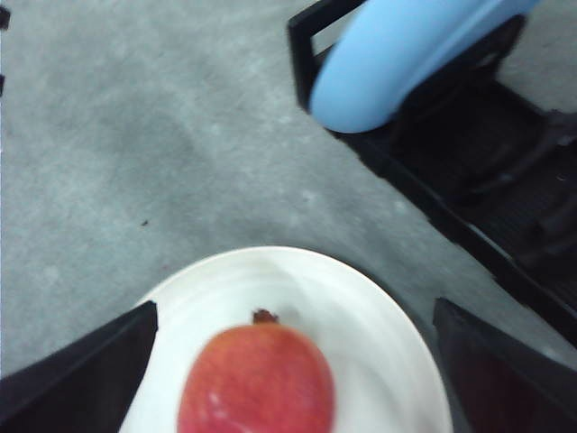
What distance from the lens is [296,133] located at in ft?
1.047

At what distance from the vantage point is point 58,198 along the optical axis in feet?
1.047

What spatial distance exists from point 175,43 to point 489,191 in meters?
0.298

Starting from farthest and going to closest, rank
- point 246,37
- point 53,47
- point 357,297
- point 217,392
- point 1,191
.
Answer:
point 53,47 → point 246,37 → point 1,191 → point 357,297 → point 217,392

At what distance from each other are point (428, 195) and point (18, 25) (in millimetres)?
441

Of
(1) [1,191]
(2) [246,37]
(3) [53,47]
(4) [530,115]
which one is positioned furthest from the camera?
(3) [53,47]

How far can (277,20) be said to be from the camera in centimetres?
37.6

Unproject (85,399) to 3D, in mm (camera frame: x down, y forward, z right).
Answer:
(38, 86, -44)

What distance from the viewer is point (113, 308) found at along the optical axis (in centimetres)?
27.5

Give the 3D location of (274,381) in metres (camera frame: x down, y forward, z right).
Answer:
(0.074, 0.182, -0.010)

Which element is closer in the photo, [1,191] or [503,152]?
[503,152]

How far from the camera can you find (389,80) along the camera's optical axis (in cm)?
19.0

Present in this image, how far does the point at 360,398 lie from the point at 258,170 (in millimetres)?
171

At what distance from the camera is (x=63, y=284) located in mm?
287

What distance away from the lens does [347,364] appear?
243 millimetres

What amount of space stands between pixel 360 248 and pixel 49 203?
0.241 m

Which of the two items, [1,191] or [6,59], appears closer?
[1,191]

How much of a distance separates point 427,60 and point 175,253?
0.662ft

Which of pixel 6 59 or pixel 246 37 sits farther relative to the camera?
pixel 6 59

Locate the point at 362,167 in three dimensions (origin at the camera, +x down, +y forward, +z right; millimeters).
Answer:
(-35, 300, 49)

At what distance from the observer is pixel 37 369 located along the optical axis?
84mm

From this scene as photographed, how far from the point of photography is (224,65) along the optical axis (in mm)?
358

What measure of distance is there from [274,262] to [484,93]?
189mm
